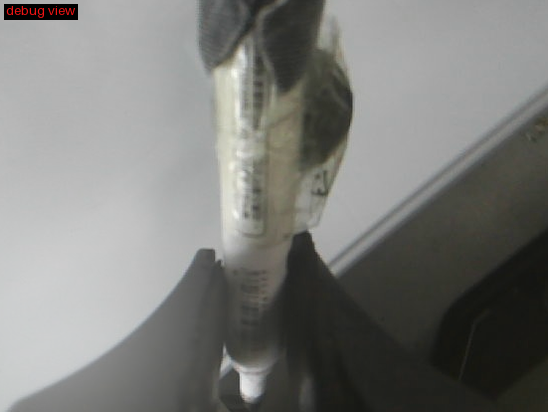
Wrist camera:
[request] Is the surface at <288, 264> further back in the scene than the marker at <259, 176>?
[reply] yes
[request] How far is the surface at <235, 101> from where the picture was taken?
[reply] 7.8 centimeters
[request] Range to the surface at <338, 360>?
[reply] 7.3 centimeters
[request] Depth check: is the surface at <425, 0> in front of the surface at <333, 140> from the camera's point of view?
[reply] no
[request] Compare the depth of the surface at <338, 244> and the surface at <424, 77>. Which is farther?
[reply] the surface at <338, 244>
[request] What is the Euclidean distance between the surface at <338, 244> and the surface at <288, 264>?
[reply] 18.5 centimeters
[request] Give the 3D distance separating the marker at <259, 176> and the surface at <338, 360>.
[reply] 3.3 centimeters
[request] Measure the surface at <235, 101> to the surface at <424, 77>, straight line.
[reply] 16.4 centimeters
